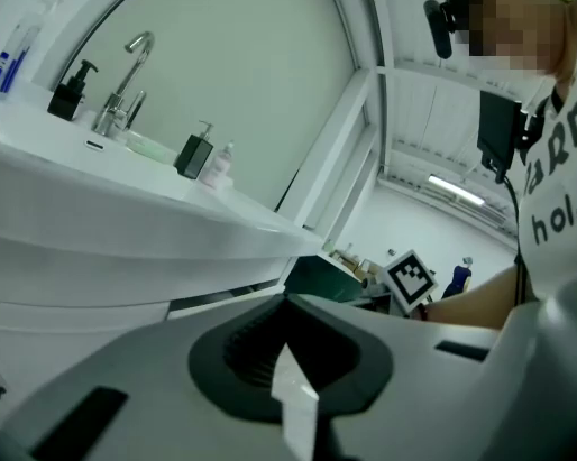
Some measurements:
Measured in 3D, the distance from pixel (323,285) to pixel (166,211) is 0.943 m.
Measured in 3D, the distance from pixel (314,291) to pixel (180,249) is 0.942 m.
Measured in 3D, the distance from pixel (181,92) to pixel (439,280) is 5.153 m.
